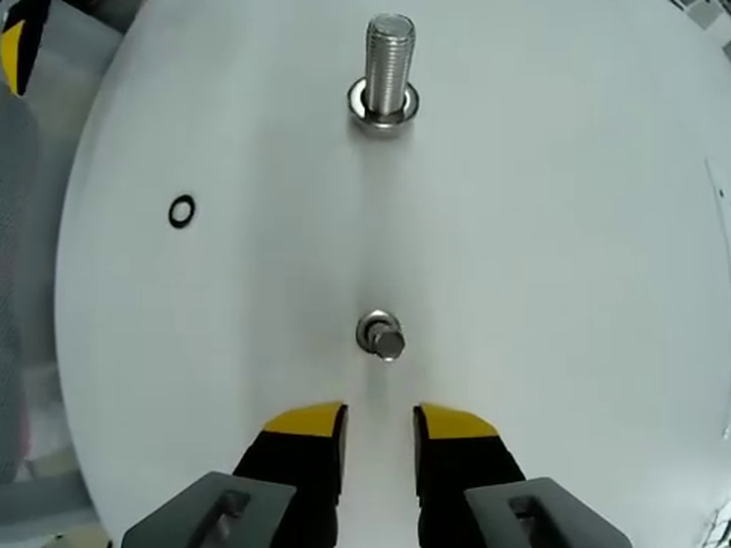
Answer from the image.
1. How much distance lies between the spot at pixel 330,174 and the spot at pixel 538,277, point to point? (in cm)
11.8 centimetres
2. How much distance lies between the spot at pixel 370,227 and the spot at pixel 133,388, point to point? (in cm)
15.9 centimetres
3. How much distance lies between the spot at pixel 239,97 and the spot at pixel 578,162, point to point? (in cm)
21.1 centimetres
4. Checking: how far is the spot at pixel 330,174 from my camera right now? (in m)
0.154 metres
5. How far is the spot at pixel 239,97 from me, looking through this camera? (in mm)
161 millimetres
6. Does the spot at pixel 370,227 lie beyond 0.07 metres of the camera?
Yes
